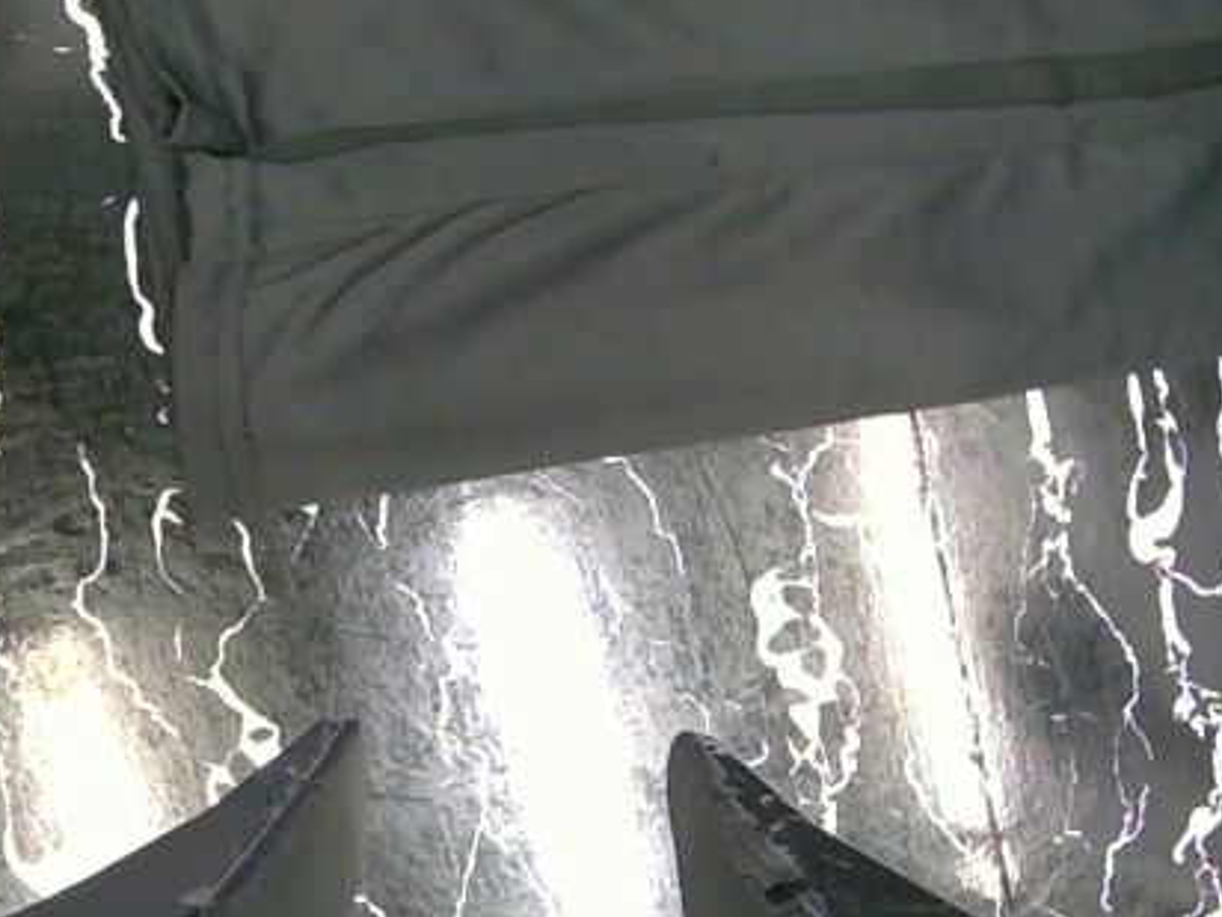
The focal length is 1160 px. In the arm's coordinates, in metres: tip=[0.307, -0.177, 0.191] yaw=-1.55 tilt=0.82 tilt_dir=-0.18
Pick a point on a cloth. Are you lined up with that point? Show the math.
Cloth: pixel (532, 170)
Where the gripper would land if it went straight down: (386, 632)
Offset right in the image ≈ 0.039 m
Offset up in the image ≈ 0.128 m
Image right, in the arm's axes = (cos(yaw), sin(yaw)) = (cos(-1.55), sin(-1.55)) = (0.021, -1.000)
Image up, in the arm's axes = (-sin(yaw), cos(yaw)) = (1.000, 0.021)
Move = offset right × image right + offset up × image up = 0.039 × (0.021, -1.000) + 0.128 × (1.000, 0.021) = (0.129, -0.036) m
Goal = tip + move = (0.307, -0.177) + (0.129, -0.036) = (0.436, -0.213) m
Distance to move = √(0.129² + (-0.036)²) = 0.134 m
Lined up (within 0.02 m)? 0.134 ≥ 0.02, so no
